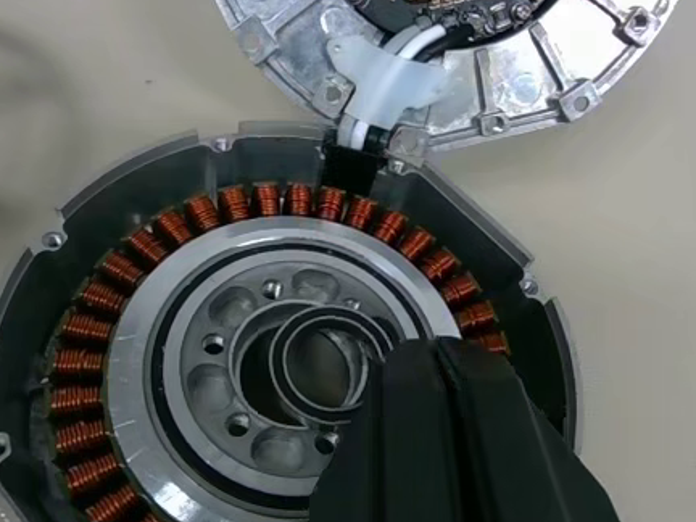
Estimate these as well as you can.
Prompt: Between the spot at (23, 31) and the spot at (129, 364), how far is it?
(A) 19.6 centimeters
(B) 9.9 centimeters
Response: B

Prompt: Distance of the spot at (429, 387) relative to the spot at (430, 390)? (Unit: centimetres)
Response: 0.1 centimeters

Prompt: Determine whether the spot at (430, 390) or the spot at (540, 374) is closer to the camera.
(A) the spot at (540, 374)
(B) the spot at (430, 390)
Response: B

Prompt: Measure the straight-line distance from the spot at (355, 47) to the spot at (540, 374).
(A) 6.6 centimeters
(B) 11.2 centimeters
(C) 19.0 centimeters
(D) 3.9 centimeters
Response: A

Prompt: Which has the larger distance to the camera, the spot at (429, 387) or the spot at (355, 47)?
(A) the spot at (355, 47)
(B) the spot at (429, 387)
Response: A

Prompt: Assess if the spot at (23, 31) is at a larger distance from the camera than the spot at (16, 403).
(A) No
(B) Yes
Response: B

